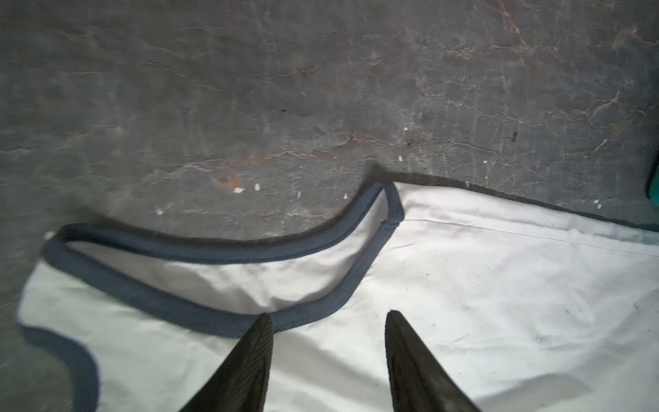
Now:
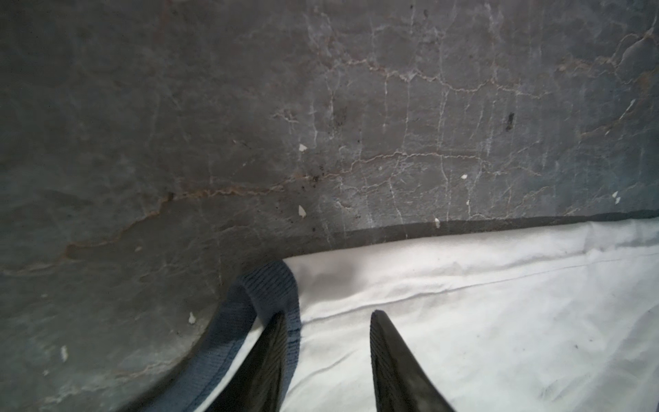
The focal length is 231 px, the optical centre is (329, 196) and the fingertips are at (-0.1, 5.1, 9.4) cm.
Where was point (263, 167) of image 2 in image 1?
[388, 134]
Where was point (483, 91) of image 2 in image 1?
[498, 118]
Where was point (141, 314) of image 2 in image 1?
[328, 187]
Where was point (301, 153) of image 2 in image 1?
[404, 131]
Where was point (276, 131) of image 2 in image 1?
[396, 119]
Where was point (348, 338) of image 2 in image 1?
[415, 234]
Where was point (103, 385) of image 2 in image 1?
[306, 215]
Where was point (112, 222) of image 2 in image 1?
[330, 144]
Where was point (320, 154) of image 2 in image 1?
[413, 133]
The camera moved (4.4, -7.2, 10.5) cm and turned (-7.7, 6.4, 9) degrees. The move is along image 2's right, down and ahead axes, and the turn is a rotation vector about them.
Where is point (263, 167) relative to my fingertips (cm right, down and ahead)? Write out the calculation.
Same point in image 1: (388, 134)
Lens distortion: small
With the camera's turn undone = (388, 134) rotated by (7.7, -6.4, -9) degrees = (350, 94)
Disparity in x = 350 - 263 = 87 px
Pixels from centre = 350 - 329 = 21 px
Depth = (focal length * move right - pixels from centre * move ahead) / disparity = (231 * 4.4 - 21 * 10.5) / 87 = (1016.4 - 220.5) / 87 = 795.9 / 87 = 9.1 cm
Right of the camera = (x - centre x) * depth / focal length = (263 - 329) * 9.1 / 231 = -2.6 cm
Down from the camera = (y - centre y) * depth / focal length = (167 - 196) * 9.1 / 231 = -1.1 cm
From the fingertips = (right, down, depth) - fingertips = (-2.6, -1.1, 9.1) - (-0.1, 5.1, 9.4) = (-2.5, -6.2, -0.3) cm
If I closed now, would that point be between the fingertips? no
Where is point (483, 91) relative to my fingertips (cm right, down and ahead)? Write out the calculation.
Same point in image 1: (498, 118)
Lens distortion: small, but non-square pixels can throw off triangulation
Depth by eye: about 11.4 cm
Right of the camera: about 7.6 cm
Down from the camera: about -4.8 cm
From the fingertips = (right, down, depth) - fingertips = (7.6, -4.8, 11.4) - (-0.1, 5.1, 9.4) = (7.7, -9.9, 2.0) cm
If I closed now, would that point be between the fingertips? no
